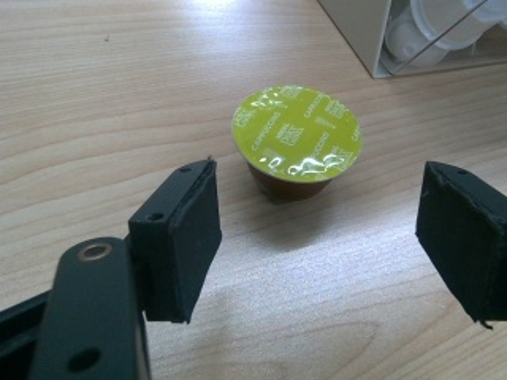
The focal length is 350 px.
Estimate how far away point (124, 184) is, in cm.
15.6
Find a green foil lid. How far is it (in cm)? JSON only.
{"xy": [297, 133], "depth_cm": 13.7}
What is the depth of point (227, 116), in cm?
18.8
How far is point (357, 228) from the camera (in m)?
0.159
